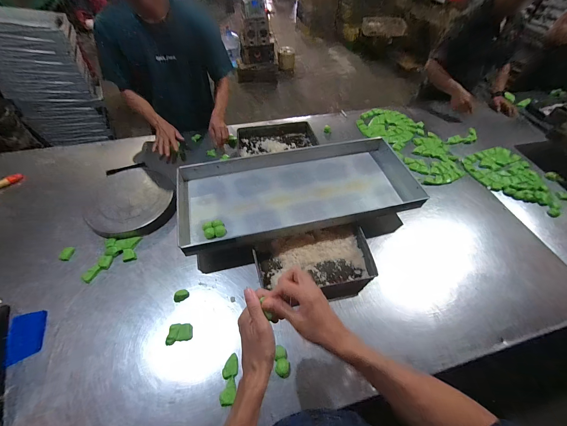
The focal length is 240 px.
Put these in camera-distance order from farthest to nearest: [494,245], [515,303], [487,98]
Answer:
1. [487,98]
2. [494,245]
3. [515,303]

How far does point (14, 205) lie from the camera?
2.897 feet

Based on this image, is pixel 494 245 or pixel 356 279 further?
pixel 494 245

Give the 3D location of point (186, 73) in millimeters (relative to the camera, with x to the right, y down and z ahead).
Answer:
(-413, -591, 1023)

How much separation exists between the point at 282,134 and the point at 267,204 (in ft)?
1.49

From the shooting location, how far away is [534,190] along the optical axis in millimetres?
939

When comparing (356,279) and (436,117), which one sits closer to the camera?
(356,279)

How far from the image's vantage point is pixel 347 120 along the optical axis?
129.6 cm

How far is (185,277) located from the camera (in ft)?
2.47

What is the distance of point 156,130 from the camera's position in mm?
1007

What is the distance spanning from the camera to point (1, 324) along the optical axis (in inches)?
24.17

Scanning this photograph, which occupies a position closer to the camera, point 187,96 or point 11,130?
point 187,96

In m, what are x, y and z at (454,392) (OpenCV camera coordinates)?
(0.243, 0.255, 0.342)

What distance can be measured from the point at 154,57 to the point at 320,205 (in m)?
0.90

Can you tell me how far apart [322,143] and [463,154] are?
0.70 m

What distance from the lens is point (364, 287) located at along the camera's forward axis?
2.479ft

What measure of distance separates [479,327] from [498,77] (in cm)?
154.4

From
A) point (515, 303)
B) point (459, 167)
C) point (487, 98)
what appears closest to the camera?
point (515, 303)

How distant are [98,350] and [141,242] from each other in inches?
12.67

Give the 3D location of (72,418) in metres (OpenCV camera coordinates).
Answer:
(-0.498, 0.484, 0.568)

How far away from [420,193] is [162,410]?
38.97 inches

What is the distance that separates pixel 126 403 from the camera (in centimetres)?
58.4

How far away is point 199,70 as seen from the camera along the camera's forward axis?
1.06 meters
